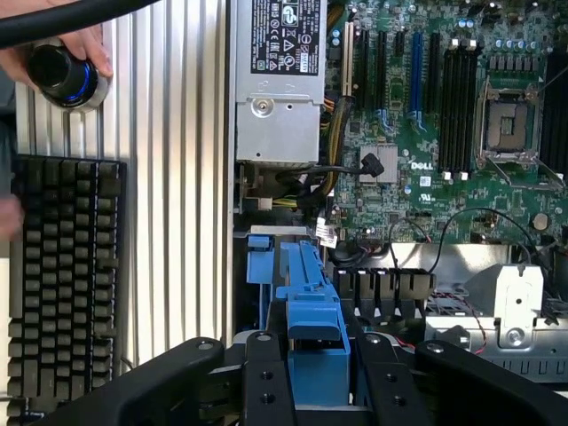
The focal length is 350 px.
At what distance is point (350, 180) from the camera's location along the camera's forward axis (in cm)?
41.9

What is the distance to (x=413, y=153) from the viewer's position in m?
0.417

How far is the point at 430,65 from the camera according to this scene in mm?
402

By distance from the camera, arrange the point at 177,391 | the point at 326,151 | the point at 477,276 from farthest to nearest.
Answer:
the point at 477,276, the point at 326,151, the point at 177,391

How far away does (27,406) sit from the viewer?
0.432 meters

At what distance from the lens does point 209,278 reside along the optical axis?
17.40 inches

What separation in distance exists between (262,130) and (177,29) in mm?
249

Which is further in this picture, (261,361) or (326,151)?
(326,151)

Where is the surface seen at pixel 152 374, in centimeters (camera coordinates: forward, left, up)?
(8.7, 3.3, -4.0)

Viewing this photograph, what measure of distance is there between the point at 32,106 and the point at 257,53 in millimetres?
334

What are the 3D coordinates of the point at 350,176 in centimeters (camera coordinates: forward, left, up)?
(41.8, -7.9, 4.9)

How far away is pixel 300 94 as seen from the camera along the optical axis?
261 millimetres

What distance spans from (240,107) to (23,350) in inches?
15.79

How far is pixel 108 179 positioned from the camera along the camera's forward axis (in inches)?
16.01

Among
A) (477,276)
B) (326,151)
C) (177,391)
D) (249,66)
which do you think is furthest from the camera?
(477,276)

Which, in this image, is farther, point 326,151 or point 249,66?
point 326,151

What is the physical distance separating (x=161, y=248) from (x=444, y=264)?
0.360 m

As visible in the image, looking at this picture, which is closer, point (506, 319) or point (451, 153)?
point (506, 319)

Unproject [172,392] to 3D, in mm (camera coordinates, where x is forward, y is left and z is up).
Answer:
(88, 28, -45)

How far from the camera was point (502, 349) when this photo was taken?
35.6 centimetres

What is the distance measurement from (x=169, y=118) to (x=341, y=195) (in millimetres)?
229

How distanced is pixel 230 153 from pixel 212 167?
0.574 ft

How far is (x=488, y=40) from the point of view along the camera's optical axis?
1.331ft
